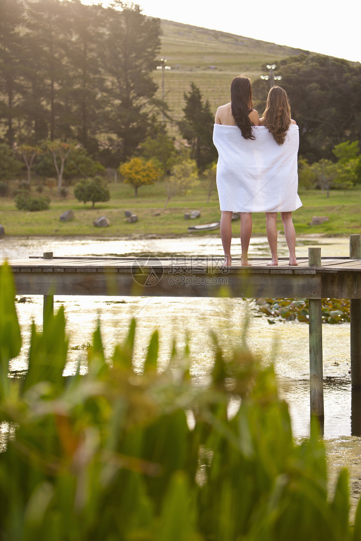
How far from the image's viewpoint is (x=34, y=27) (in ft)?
194

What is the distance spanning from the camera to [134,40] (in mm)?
62844

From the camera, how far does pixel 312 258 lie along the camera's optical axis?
196 inches

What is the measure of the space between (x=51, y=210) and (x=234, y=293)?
3558 centimetres

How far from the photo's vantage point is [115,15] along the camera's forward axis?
65.6 meters

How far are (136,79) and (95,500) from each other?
2517 inches

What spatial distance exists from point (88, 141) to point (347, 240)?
3726 centimetres

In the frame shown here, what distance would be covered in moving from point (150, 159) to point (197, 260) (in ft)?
151

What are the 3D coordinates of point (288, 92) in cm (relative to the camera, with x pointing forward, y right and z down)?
(4938, 927, -1531)

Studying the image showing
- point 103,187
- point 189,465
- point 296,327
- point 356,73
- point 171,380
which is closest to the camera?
point 171,380

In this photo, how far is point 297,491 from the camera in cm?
92

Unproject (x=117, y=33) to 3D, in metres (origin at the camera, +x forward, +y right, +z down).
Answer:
(61.84, -6.81, -25.55)

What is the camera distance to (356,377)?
6297 millimetres

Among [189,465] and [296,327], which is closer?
[189,465]

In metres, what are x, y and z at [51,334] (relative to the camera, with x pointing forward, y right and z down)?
(1.23, -0.28, 0.14)

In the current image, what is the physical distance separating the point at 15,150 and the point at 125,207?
20070mm

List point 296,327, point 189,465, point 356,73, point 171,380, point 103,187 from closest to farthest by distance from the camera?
point 171,380 < point 189,465 < point 296,327 < point 103,187 < point 356,73

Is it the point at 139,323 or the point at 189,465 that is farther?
the point at 139,323

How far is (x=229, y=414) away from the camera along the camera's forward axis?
3.46 ft

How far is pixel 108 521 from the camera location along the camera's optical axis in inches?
33.6

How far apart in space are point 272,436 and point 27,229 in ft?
110

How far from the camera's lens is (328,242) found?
25.2 m

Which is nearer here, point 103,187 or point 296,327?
point 296,327
